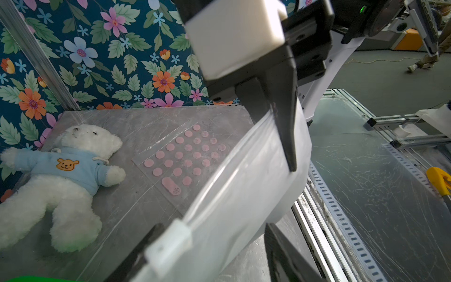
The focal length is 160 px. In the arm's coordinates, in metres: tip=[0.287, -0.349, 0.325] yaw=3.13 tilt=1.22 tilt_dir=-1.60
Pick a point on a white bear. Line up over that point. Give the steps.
White bear: pixel (69, 170)
Going straight down, the gripper lands at: (211, 278)
Gap right in the picture ≈ -0.322 m
Gap up in the picture ≈ 0.169 m
Picture right, in the arm's axes = (cos(yaw), sin(yaw)) = (cos(3.13), sin(3.13)) = (-1.000, 0.012)
Picture up, in the arm's axes = (-sin(yaw), cos(yaw)) = (-0.012, -1.000)
Move = gap right · picture right + gap up · picture up = -0.322 · (-1.000, 0.012) + 0.169 · (-0.012, -1.000) = (0.320, -0.173) m
Goal = tip + move = (0.287, -0.349) + (0.320, -0.173) = (0.607, -0.522) m
Length of the move = √(0.320² + (-0.173)²) = 0.364 m
Already lined up (within 0.02 m)? 0.364 ≥ 0.02, so no
